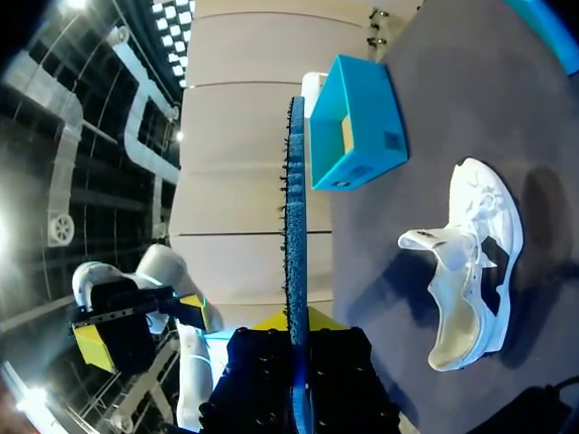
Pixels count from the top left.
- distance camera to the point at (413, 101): 36 cm
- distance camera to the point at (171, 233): 160 cm
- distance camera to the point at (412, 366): 34 cm
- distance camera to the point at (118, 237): 377 cm
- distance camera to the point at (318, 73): 152 cm
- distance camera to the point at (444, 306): 21 cm
